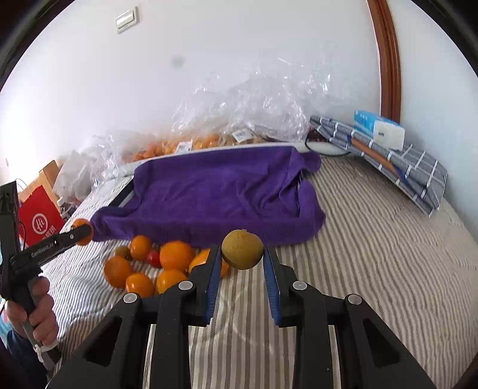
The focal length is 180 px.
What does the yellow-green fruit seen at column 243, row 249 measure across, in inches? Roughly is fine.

1in

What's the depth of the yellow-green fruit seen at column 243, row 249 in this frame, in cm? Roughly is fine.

11cm

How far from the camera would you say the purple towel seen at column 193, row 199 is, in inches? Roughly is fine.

12in

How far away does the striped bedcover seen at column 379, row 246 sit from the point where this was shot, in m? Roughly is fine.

0.17m

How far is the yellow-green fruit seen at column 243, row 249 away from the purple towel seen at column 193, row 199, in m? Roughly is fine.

0.21m

